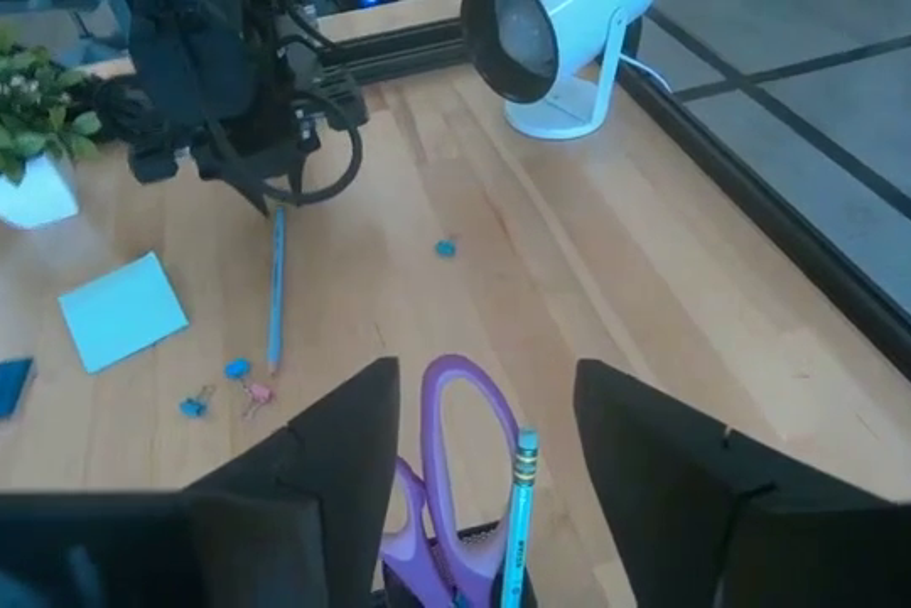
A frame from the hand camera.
If I tell someone standing where the camera is to look right of the scissors @ x=451, y=583 to find the pencil @ x=279, y=233, is that correct advice?
no

From the camera's perspective, if the gripper moves sideways to knock the pencil @ x=279, y=233 aside, is the gripper side farthest from the pencil @ x=279, y=233 its right or left?
right

In a top-to-bottom list of what's in the photo, would the scissors @ x=451, y=583 be placed ahead of the pencil @ x=279, y=233?
no

Would the scissors @ x=451, y=583 need a longer hook than the pencil @ x=279, y=233 to pull it in to the camera?
no

Suppose the image is mirrored top-to-bottom; is the teal pen @ x=527, y=455 then positioned lower in it than the pencil @ x=279, y=233?
no

If a point cloud filter discards everything beyond a cutoff distance, which of the scissors @ x=451, y=583 or the pencil @ x=279, y=233 could survive while the other is cut?
the scissors

